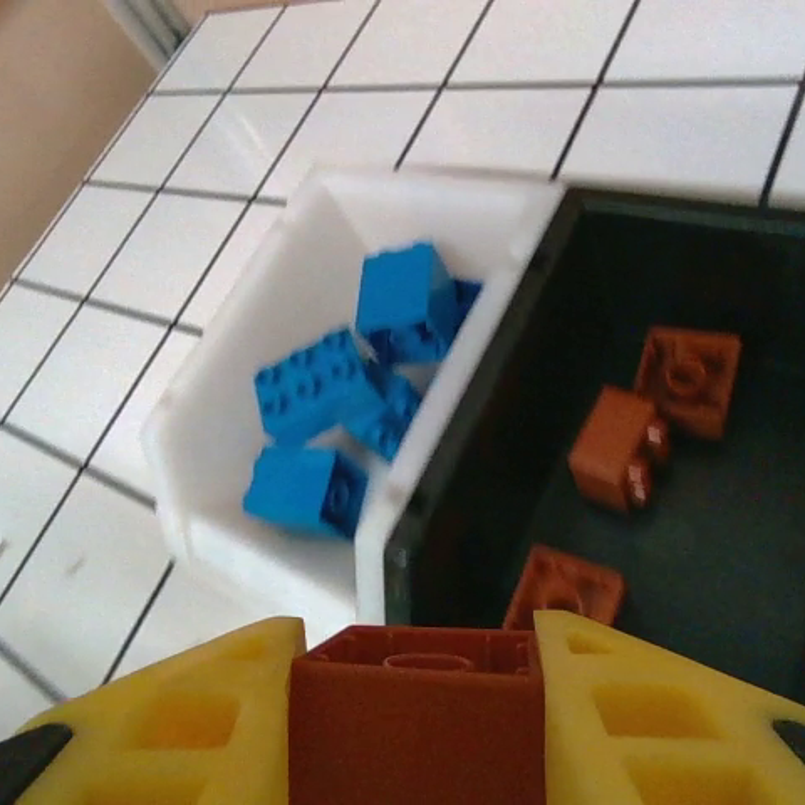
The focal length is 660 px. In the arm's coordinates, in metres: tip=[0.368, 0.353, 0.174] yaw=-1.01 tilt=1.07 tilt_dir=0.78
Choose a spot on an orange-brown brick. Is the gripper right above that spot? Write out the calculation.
Orange-brown brick: at (413, 748)
Where the gripper would land: (413, 654)
Error right in the image ≈ 0.006 m
Error up in the image ≈ -0.015 m
Image right, in the arm's axes = (cos(yaw), sin(yaw)) = (cos(-1.01), sin(-1.01)) = (0.532, -0.847)
Image up, in the arm's axes = (-sin(yaw), cos(yaw)) = (0.847, 0.532)
Move = error right * image right + error up * image up = 0.006 * (0.532, -0.847) + (-0.015) * (0.847, 0.532) = (-0.010, -0.013) m
Goal = tip + move = (0.368, 0.353) + (-0.010, -0.013) = (0.358, 0.340) m
Length of the move = sqrt((-0.010)^2 + (-0.013)^2) = 0.016 m
Lined up (within 0.02 m)? 0.016 < 0.02, so yes
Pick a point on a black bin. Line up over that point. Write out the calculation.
Black bin: at (770, 552)
Where the gripper would land: (413, 654)
Error right in the image ≈ 0.067 m
Error up in the image ≈ 0.056 m
Image right, in the arm's axes = (cos(yaw), sin(yaw)) = (cos(-1.01), sin(-1.01)) = (0.532, -0.847)
Image up, in the arm's axes = (-sin(yaw), cos(yaw)) = (0.847, 0.532)
Move = error right * image right + error up * image up = 0.067 * (0.532, -0.847) + 0.056 * (0.847, 0.532) = (0.083, -0.027) m
Goal = tip + move = (0.368, 0.353) + (0.083, -0.027) = (0.451, 0.326) m
Length of the move = sqrt(0.083^2 + (-0.027)^2) = 0.087 m
Lined up to begin with (within 0.02 m)? 0.087 >= 0.02, so no
